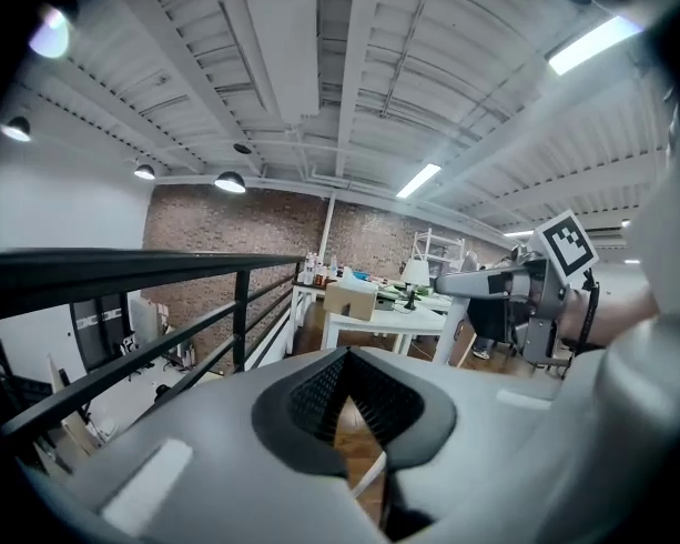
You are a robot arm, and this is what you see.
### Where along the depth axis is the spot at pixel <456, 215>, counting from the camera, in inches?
About 141.9 inches.

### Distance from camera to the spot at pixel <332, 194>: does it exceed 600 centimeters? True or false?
False.

